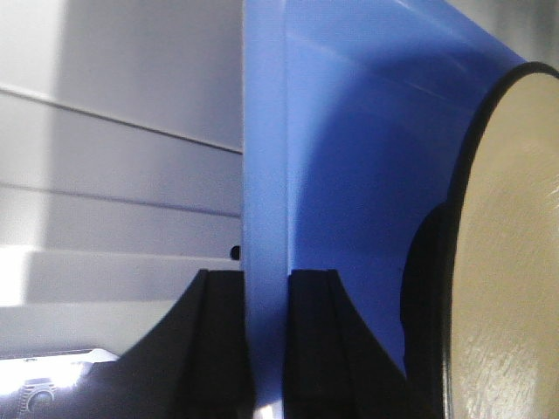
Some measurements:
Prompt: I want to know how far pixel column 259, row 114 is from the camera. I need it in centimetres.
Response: approximately 10.6 centimetres

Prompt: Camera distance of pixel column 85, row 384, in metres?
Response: approximately 0.063 metres

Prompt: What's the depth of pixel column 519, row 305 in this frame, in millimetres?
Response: approximately 204 millimetres

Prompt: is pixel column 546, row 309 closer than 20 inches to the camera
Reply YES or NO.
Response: YES

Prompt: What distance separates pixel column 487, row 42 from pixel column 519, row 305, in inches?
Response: approximately 5.0 inches

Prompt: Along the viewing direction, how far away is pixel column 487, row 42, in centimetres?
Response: approximately 21.4 centimetres

